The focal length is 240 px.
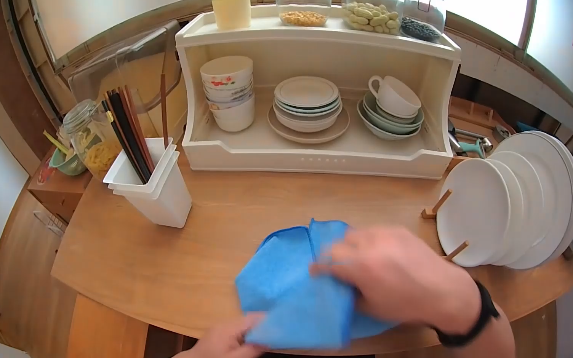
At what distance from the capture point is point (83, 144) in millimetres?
523

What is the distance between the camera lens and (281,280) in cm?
31.2

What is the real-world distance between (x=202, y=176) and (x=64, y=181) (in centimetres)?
73.2

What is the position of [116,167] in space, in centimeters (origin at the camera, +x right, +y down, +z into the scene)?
(-27.0, -2.3, 30.4)

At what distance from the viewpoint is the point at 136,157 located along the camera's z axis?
12.88 inches

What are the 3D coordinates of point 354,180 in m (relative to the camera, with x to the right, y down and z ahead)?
(0.138, 0.003, 0.466)

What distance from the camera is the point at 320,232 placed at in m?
0.381

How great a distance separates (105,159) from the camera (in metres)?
0.435

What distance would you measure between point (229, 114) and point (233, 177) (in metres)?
0.147

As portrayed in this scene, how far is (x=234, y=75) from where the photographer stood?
16.91 inches

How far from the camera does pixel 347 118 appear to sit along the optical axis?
0.535 m

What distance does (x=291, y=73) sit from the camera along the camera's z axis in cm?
61.7

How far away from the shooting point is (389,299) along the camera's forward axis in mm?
149

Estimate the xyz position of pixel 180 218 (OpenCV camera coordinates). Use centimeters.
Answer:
(-18.9, 6.9, 38.3)

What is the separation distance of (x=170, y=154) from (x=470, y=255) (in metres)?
0.496

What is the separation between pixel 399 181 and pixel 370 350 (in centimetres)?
34.0
